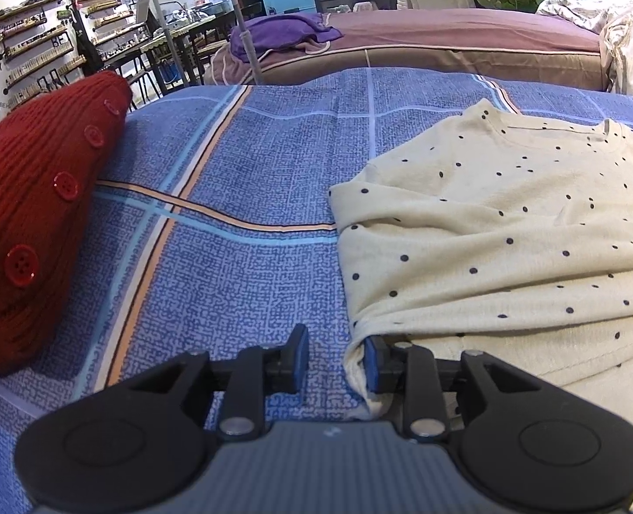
What distance separates pixel (105, 57) from the camera?
Answer: 249.0 cm
What distance separates pixel (150, 34) from the camera?
Answer: 306.6 cm
What distance separates pixel (112, 303) from the camera?
Answer: 15.8 cm
What distance separates pixel (481, 27) from the camera?
Answer: 61.7 cm
What distance separates pixel (113, 270) from the camera?
Answer: 16.8 cm
What distance separates pixel (71, 297) from the camera?
Answer: 14.7 cm
Tell me how far into the scene pixel (415, 405) sits, measured from the camera.
Answer: 6.8 cm
